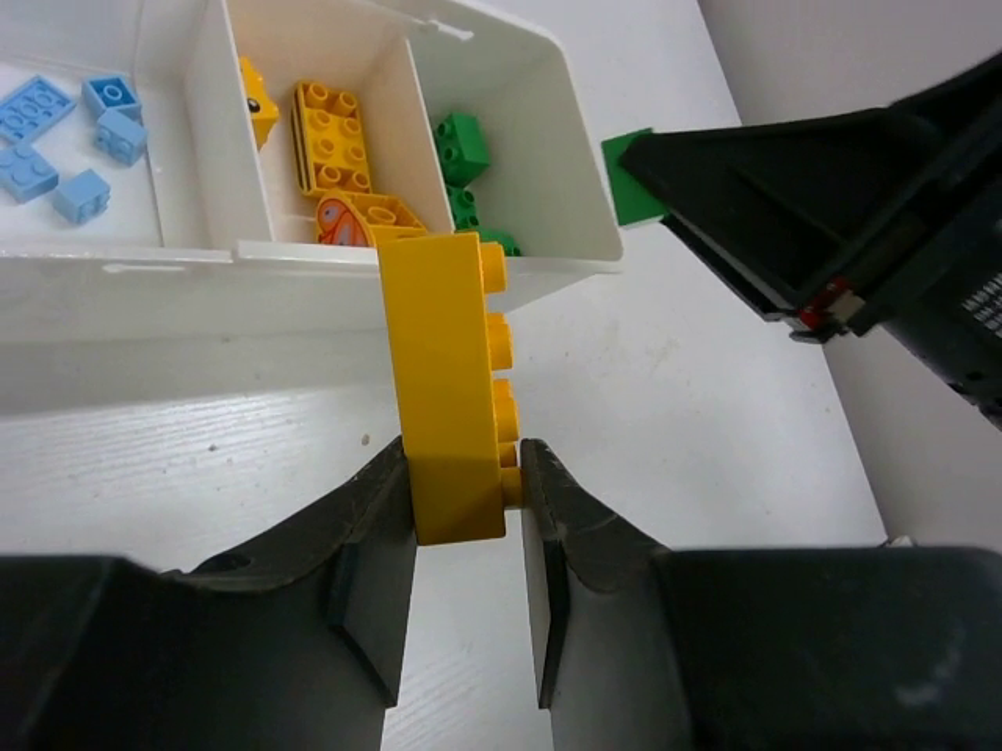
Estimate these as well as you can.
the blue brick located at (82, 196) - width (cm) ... 2.1
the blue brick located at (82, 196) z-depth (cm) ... 23.4
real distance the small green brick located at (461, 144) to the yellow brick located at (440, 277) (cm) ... 25.8
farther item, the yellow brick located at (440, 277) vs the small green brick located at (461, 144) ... small green brick
